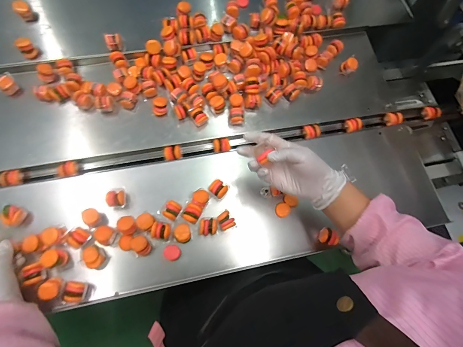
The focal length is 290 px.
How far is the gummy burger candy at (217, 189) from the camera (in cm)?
55.6
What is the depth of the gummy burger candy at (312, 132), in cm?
63.8
